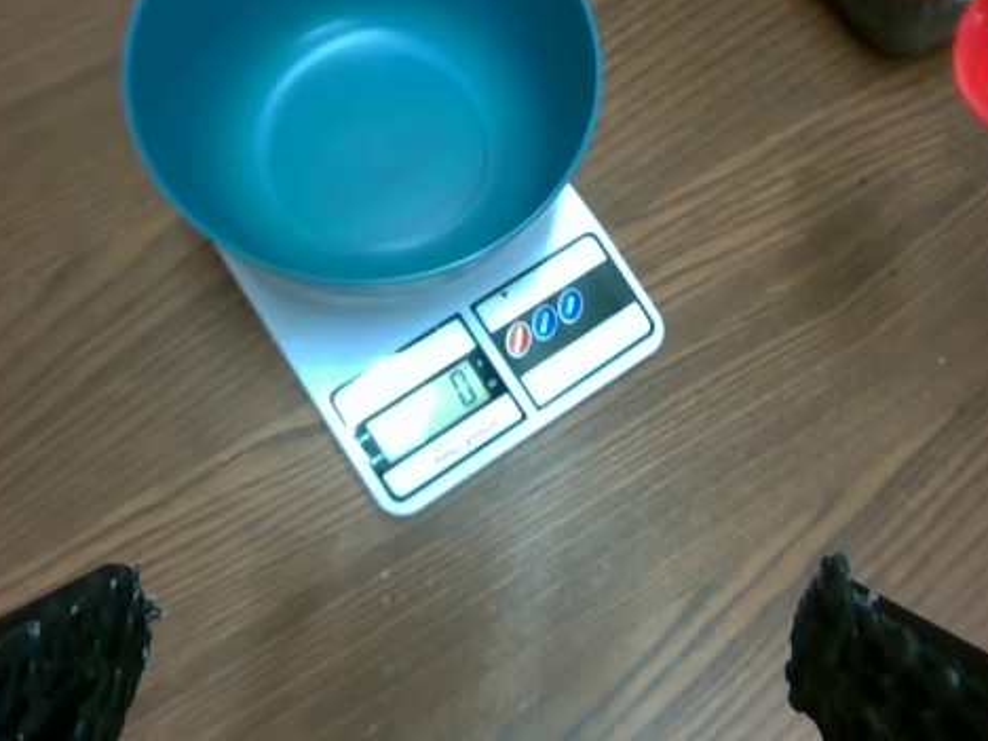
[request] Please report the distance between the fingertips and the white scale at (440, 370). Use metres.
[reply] 0.209
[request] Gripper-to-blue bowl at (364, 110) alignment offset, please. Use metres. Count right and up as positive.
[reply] [-0.052, 0.039]
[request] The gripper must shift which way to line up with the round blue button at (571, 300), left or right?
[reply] right
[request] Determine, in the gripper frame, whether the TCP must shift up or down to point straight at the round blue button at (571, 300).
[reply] down
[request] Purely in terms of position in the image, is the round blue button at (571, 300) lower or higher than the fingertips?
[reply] higher
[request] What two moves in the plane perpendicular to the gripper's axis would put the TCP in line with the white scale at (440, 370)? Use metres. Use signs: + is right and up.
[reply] [-0.018, -0.063]
